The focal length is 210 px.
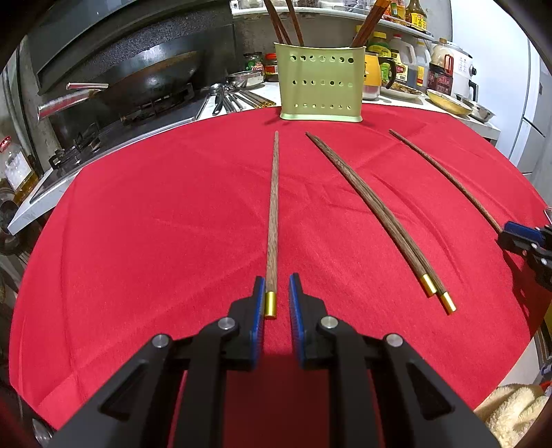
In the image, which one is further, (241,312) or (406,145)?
(406,145)

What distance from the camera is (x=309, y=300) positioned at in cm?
9.4

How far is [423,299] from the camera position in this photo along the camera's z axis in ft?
0.368

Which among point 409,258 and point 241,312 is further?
point 409,258

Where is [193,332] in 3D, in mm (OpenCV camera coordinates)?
(-51, 62, 115)

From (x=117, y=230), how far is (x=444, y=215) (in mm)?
334

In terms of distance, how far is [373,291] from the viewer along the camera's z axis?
0.402 feet

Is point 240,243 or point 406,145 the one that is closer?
point 240,243

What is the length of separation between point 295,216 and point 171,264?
0.106m

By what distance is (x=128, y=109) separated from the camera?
0.404 m

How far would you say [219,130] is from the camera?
30.7cm

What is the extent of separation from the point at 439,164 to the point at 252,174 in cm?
25.0

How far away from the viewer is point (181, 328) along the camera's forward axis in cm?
11.7

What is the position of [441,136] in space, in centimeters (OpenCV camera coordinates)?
(31.1, -18.0, 27.7)

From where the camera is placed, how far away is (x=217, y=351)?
0.204ft

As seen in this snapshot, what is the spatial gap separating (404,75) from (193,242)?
0.966 metres

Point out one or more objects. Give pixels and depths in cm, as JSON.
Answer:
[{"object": "green holder", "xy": [320, 86], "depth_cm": 26.3}, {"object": "red cloth", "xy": [155, 224], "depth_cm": 18.0}]

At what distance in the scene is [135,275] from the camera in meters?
0.144
